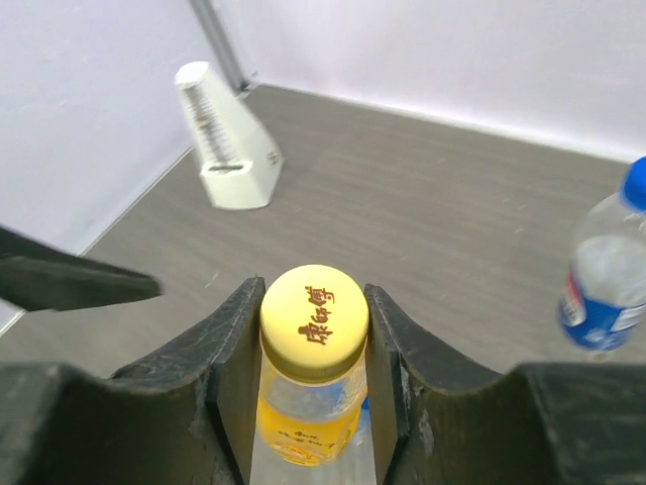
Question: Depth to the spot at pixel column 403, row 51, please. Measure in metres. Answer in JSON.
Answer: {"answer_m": 0.626}

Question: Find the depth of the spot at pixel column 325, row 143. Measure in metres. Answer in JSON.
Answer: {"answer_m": 0.693}

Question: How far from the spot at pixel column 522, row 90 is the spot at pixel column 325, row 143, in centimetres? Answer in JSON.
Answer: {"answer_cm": 28.9}

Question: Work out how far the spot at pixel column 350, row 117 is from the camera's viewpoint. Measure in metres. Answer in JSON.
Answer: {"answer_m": 0.717}

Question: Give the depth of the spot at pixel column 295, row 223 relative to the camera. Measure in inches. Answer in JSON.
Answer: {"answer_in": 23.8}

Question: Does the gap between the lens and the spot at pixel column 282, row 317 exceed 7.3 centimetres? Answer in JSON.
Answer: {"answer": true}

